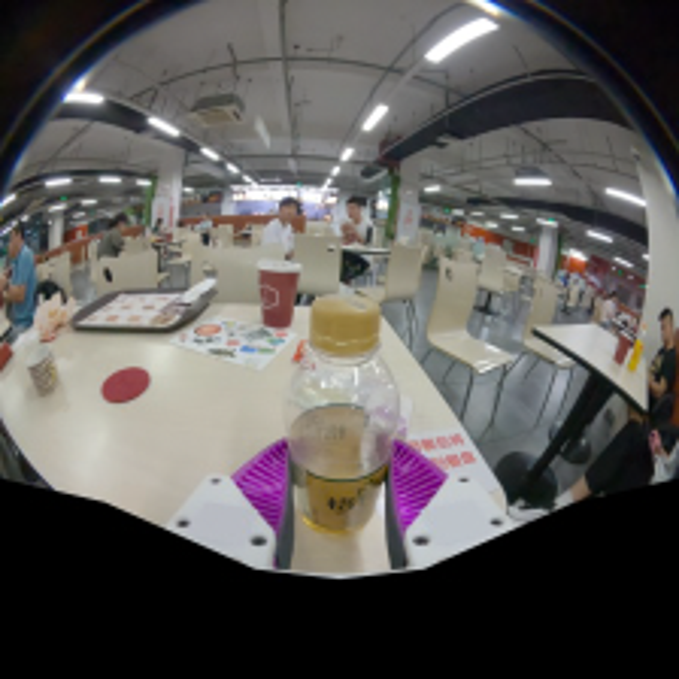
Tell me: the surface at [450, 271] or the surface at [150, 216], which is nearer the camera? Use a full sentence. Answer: Comparing the surface at [450, 271] with the surface at [150, 216], the nearer to the camera is the surface at [450, 271].
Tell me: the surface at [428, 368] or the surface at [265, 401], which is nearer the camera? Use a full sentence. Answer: Comparing the surface at [428, 368] with the surface at [265, 401], the nearer to the camera is the surface at [265, 401].
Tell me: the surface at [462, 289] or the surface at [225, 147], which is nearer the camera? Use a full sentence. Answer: Comparing the surface at [462, 289] with the surface at [225, 147], the nearer to the camera is the surface at [462, 289].
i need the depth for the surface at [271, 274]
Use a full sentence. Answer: From where the picture was taken, the surface at [271, 274] is about 0.48 m away.
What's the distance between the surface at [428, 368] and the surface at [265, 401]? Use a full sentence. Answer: The surface at [428, 368] and the surface at [265, 401] sit about 1.93 m from each other.
